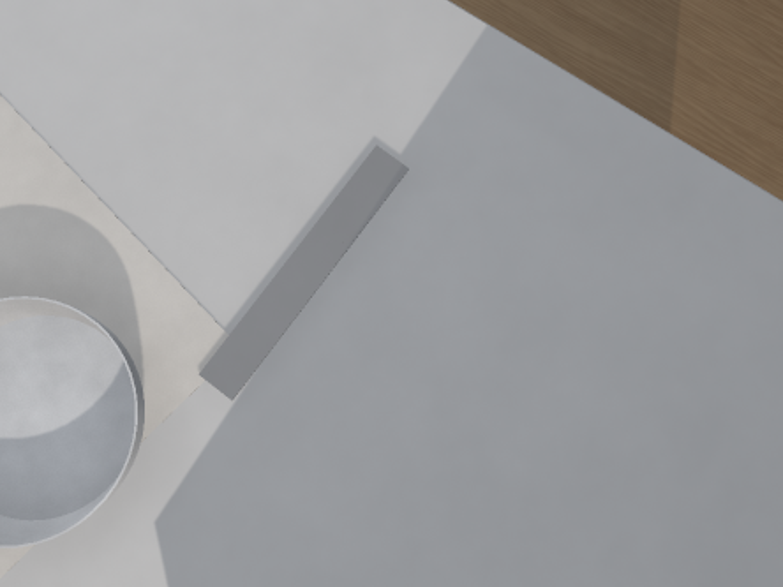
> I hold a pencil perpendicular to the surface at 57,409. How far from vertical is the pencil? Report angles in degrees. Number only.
0
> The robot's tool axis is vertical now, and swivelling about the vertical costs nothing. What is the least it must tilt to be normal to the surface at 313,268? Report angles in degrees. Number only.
0
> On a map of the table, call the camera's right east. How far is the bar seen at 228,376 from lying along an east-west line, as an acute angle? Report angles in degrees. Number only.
54
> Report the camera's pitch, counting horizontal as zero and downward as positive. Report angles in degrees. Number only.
83
